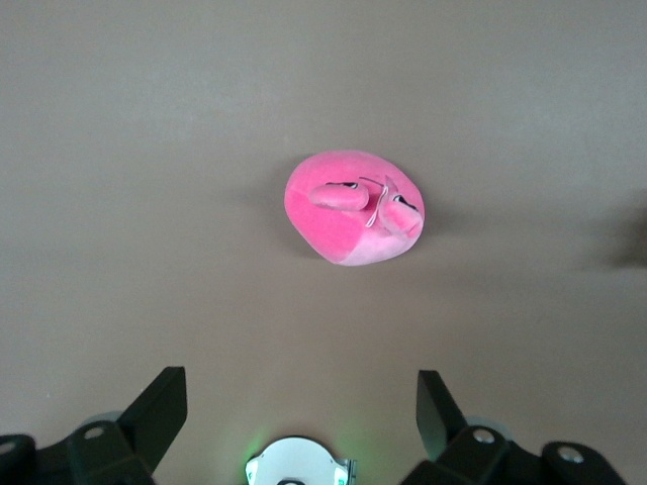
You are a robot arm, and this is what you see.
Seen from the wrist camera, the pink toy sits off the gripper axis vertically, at 84 millimeters up.
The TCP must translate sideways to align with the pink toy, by 38 millimeters right.
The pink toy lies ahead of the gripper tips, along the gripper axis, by 247 millimeters.
